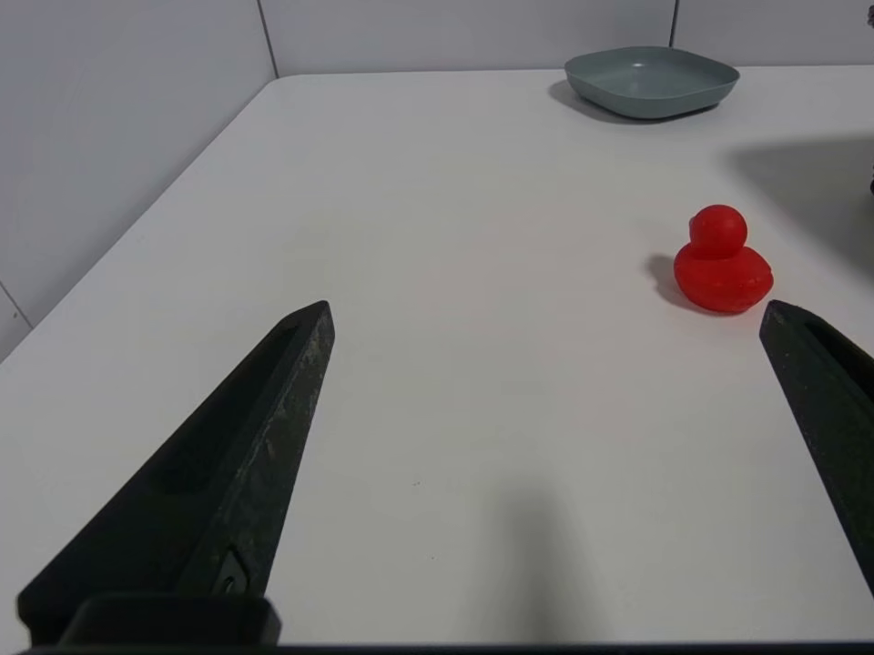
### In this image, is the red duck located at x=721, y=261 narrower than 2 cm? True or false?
False.

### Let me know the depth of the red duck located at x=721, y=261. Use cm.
29.2

